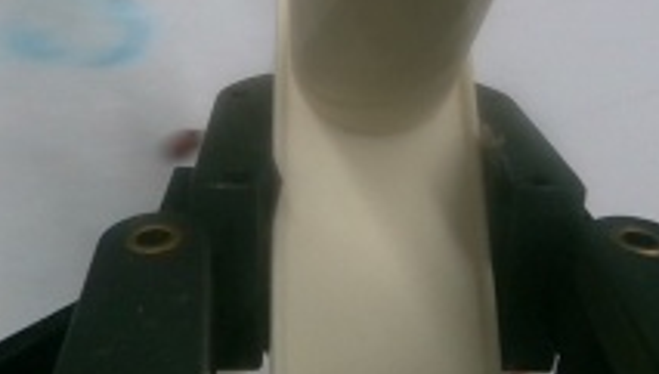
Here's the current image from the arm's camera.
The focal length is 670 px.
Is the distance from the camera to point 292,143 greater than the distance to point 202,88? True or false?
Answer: false
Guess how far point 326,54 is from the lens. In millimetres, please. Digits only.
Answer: 87
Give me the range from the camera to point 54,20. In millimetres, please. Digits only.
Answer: 251
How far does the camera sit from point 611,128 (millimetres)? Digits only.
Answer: 293
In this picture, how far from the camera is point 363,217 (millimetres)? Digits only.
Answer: 87
